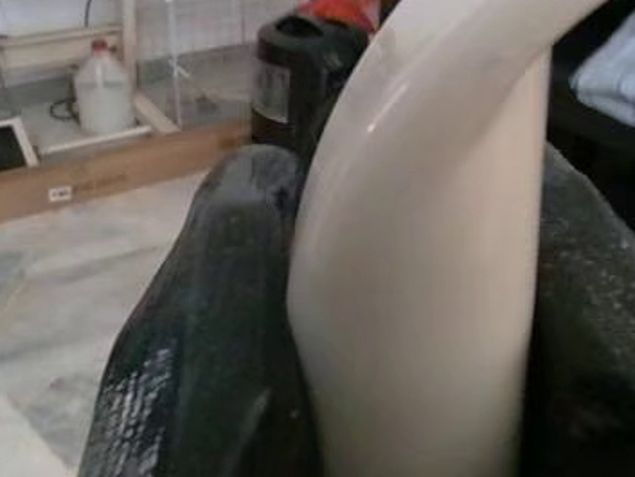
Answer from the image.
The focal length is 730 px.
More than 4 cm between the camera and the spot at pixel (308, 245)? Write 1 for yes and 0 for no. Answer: 1
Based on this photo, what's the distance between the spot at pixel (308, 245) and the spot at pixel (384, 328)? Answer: That's roughly 1.0 cm.
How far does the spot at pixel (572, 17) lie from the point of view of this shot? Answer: Looks like 7.7 cm.
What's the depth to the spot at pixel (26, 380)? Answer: It's roughly 112.9 cm from the lens.
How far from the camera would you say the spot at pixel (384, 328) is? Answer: I'd say 6.2 cm.
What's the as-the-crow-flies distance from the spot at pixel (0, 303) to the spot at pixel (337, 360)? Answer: roughly 134.1 cm
